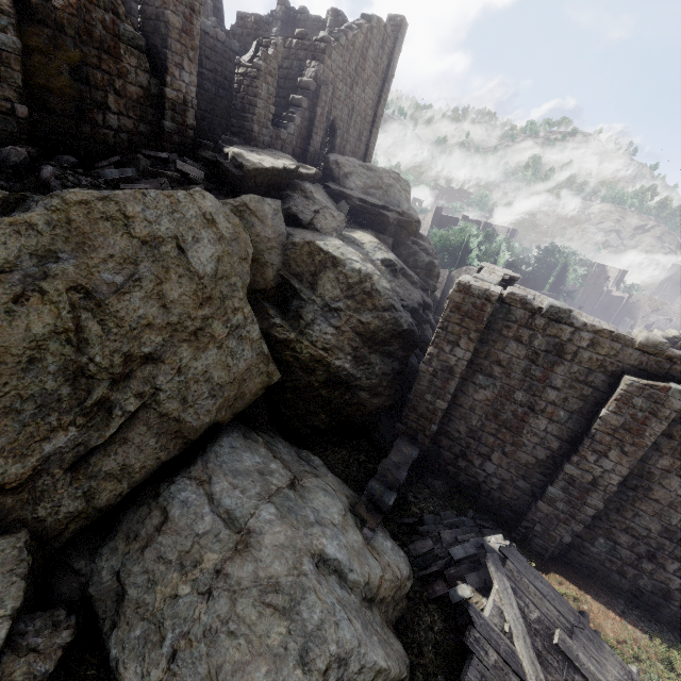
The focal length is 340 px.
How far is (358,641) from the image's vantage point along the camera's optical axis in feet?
19.1

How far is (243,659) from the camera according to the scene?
5.40 meters

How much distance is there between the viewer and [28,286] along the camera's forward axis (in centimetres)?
625

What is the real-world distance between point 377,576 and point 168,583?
4.28m

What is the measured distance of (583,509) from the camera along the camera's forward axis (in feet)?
33.6

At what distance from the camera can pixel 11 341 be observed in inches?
236

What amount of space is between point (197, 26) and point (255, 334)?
10.7 metres

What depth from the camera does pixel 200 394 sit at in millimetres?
8656

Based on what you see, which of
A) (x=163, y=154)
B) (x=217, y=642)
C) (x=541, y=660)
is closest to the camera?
(x=217, y=642)

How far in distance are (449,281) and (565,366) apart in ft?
94.5

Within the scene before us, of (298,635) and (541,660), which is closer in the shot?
(298,635)

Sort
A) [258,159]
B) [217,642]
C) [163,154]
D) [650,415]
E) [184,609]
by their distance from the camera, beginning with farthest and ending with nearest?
1. [258,159]
2. [163,154]
3. [650,415]
4. [184,609]
5. [217,642]

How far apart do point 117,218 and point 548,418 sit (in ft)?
41.5

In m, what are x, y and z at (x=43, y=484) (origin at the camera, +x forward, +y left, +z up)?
(6.26, 5.47, -2.65)

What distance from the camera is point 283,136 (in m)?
17.9

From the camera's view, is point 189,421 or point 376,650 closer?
point 376,650

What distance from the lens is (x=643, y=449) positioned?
915 cm

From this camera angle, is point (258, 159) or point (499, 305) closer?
point (499, 305)

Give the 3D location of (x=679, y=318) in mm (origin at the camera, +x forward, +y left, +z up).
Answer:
(66312, -66002, 4248)

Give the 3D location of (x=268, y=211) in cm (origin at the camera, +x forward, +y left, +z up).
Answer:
(1158, 244, 440)

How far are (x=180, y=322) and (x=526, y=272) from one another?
55.4 m

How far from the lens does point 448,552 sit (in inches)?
382

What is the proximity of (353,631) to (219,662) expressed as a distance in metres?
2.20
